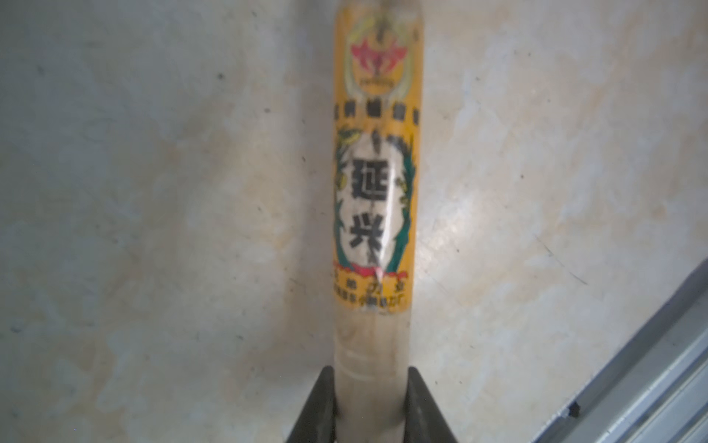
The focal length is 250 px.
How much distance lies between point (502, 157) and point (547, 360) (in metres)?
0.09

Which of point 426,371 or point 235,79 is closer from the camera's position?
point 235,79

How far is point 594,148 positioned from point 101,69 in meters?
0.17

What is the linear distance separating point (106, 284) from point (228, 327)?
0.04 m

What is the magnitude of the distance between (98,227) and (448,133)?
12.2cm

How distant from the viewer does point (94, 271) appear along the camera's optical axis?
0.08 meters

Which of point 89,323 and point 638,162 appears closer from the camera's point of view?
point 89,323

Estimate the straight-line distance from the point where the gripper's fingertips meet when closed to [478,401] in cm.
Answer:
6.1

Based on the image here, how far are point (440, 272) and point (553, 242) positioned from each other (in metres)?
0.05

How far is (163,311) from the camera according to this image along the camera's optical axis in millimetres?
86

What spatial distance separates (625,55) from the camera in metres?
0.10

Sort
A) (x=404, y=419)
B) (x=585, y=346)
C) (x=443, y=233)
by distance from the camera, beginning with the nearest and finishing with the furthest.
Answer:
(x=404, y=419) < (x=443, y=233) < (x=585, y=346)

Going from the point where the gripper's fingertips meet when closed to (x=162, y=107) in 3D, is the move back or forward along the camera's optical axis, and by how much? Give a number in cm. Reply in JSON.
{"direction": "back", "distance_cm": 1.8}

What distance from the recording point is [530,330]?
0.11 metres

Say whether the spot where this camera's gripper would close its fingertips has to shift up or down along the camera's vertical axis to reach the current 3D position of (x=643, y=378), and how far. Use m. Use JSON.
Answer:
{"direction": "down", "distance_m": 0.019}

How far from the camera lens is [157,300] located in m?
0.09

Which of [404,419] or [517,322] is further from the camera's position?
[517,322]

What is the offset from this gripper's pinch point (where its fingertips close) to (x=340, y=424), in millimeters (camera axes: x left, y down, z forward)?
(7, 3, -21)

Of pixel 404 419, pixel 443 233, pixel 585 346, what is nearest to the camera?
pixel 404 419

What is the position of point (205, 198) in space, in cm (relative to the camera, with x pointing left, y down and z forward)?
(5.3, -1.1, 8.3)

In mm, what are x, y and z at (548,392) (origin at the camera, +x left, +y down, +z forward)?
(-91, 72, 121)

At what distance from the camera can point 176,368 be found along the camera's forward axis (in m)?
0.09

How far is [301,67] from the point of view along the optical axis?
0.263 ft

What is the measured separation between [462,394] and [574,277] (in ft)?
0.23

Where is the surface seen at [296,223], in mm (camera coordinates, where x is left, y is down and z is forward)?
(24, -4, 88)

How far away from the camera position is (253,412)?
0.319 ft

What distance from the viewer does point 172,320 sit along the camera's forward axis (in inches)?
3.43
